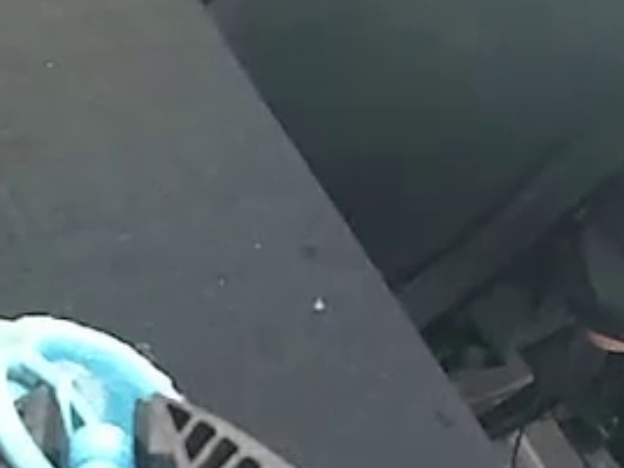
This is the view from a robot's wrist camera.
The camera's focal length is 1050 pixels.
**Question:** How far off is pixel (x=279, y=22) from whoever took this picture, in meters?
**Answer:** approximately 0.770 meters

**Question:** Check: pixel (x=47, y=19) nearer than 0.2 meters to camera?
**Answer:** no

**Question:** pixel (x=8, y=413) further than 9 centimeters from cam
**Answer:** yes

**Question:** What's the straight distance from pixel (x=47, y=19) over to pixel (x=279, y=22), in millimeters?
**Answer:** approximately 283 millimeters

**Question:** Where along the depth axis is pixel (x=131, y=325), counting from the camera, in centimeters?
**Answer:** approximately 43.3 centimeters

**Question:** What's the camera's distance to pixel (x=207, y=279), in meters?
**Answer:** approximately 0.473 meters

